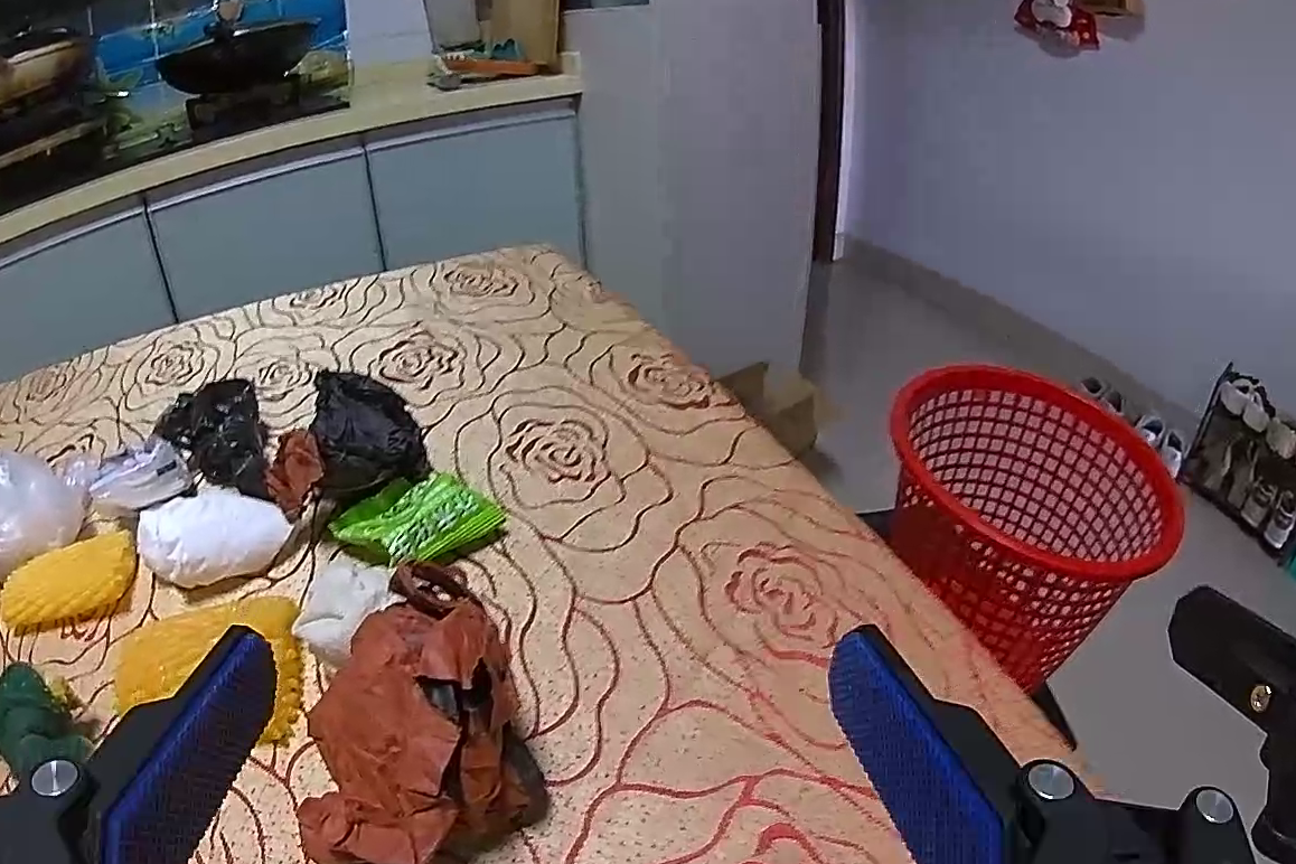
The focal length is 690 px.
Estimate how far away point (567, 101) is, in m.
1.10
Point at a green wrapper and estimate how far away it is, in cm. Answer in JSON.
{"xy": [416, 526], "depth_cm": 28.2}
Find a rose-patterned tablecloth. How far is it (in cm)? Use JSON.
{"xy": [663, 487], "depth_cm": 33.0}
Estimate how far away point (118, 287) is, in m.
0.91
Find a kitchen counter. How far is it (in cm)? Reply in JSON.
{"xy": [400, 97], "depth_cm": 105.7}
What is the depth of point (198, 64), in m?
0.94
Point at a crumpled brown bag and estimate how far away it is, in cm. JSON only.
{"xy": [428, 733], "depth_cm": 16.4}
